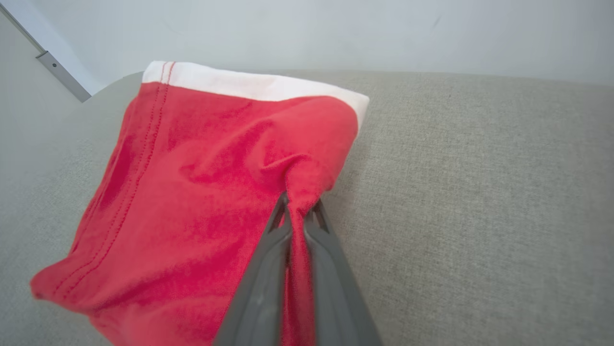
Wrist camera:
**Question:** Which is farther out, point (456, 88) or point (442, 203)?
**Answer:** Point (456, 88)

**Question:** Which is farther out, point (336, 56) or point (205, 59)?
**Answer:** Point (205, 59)

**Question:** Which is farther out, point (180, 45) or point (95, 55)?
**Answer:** Point (95, 55)

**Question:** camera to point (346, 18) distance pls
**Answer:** 354 mm

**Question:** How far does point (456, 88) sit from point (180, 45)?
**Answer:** 556 mm

